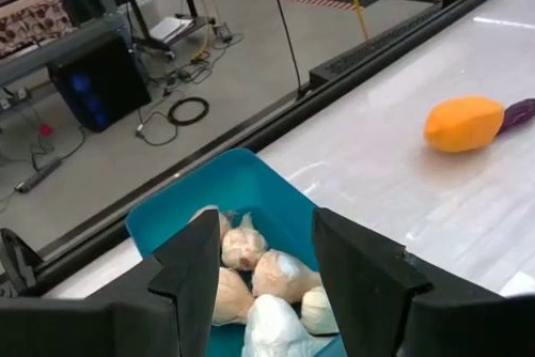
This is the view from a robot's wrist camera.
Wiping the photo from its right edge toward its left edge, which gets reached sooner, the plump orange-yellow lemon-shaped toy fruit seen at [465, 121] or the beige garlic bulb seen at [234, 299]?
The plump orange-yellow lemon-shaped toy fruit

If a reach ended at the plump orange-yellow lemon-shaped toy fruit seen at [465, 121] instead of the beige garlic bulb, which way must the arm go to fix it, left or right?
Left

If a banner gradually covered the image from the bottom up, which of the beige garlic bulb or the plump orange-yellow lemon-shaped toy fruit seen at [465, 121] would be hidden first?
The beige garlic bulb

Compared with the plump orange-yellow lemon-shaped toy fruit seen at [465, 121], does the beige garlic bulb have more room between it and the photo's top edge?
Yes

